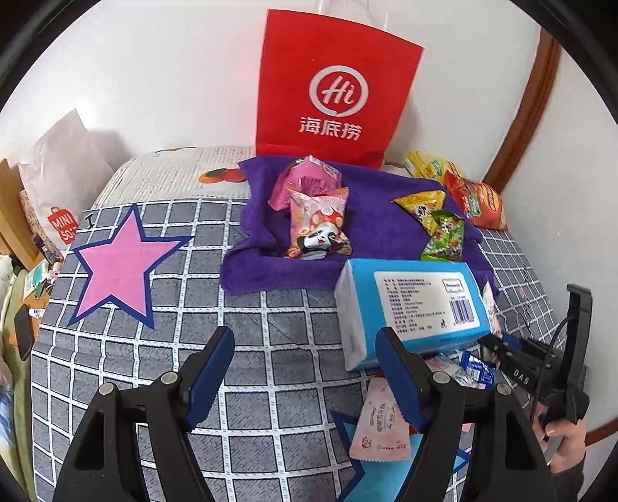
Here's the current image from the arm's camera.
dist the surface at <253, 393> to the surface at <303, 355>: 57 millimetres
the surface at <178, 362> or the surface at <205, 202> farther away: The surface at <205, 202>
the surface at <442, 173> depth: 405 millimetres
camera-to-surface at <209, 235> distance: 267 millimetres
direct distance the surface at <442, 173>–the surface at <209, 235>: 449 millimetres
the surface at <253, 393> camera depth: 176 millimetres
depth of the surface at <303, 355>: 204 millimetres
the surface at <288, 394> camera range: 181 millimetres
